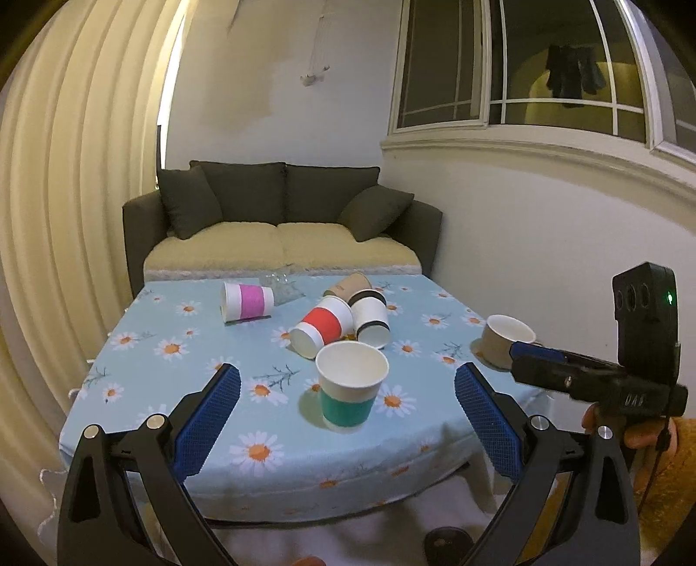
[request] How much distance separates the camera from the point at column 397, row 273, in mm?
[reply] 1101
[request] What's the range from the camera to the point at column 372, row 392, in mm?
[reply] 251
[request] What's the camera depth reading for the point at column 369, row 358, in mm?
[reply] 284
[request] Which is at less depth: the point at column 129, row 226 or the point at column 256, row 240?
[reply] point at column 129, row 226
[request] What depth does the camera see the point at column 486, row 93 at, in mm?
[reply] 730
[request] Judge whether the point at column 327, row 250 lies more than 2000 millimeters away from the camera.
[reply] no
